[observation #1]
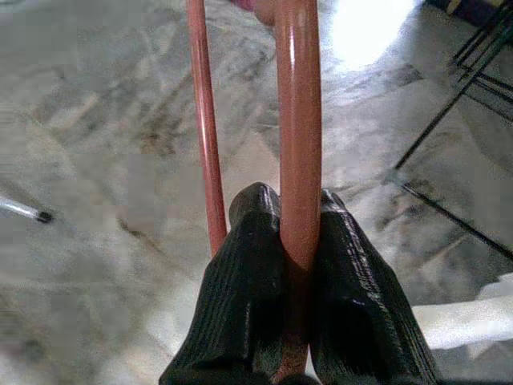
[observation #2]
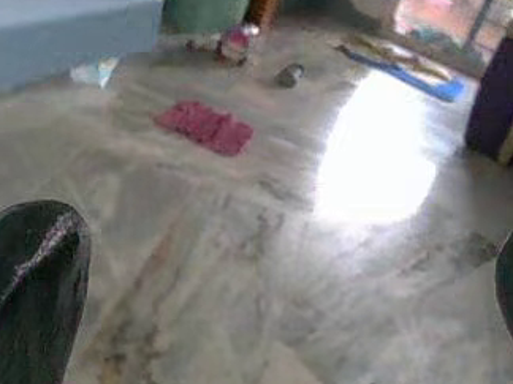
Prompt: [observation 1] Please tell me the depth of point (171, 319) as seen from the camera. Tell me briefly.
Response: I'd estimate 741 millimetres.

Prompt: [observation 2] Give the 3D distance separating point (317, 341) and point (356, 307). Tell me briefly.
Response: approx 165 millimetres

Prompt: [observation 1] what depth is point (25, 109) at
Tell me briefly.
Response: Somewhere near 943 millimetres.

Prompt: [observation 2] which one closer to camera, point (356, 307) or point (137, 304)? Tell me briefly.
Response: Point (137, 304) sits closer.

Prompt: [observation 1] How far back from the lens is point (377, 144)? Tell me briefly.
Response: Depth: 1121 millimetres.

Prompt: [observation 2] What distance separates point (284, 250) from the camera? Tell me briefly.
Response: It's 1476 millimetres away.

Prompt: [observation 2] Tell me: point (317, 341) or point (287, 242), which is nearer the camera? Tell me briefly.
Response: Point (317, 341) is nearer the lens.

